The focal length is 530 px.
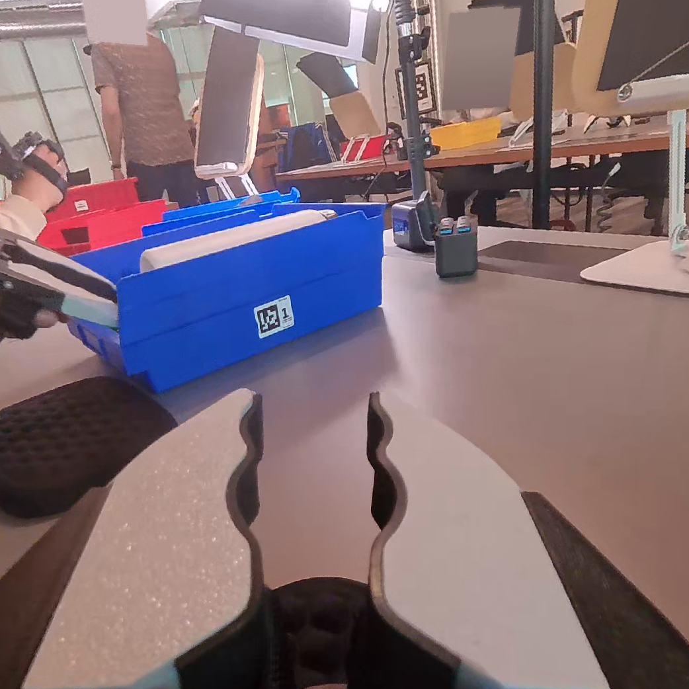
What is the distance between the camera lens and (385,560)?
3.01 inches

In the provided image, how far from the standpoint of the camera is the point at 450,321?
1.714ft

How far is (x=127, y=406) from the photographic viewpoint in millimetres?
397

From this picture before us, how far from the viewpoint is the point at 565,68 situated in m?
2.015

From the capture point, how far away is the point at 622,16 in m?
0.557

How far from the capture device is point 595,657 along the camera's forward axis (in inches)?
2.48

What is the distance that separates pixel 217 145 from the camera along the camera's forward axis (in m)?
1.356

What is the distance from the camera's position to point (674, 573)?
21.0 cm

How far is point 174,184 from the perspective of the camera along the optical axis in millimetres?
2315
